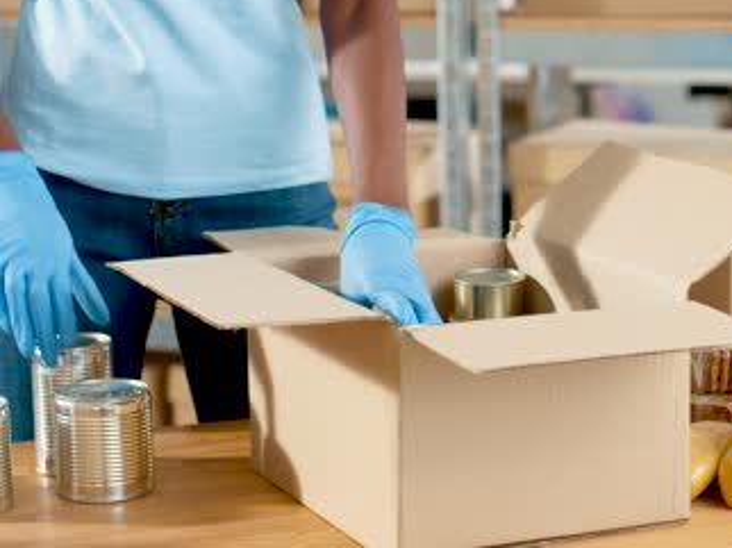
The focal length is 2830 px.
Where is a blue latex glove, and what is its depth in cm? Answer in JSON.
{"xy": [385, 264], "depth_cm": 264.3}
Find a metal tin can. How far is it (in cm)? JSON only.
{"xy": [60, 376], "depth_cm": 267.7}
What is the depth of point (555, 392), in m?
2.454
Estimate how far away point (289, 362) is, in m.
2.595
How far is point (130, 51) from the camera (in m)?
3.108
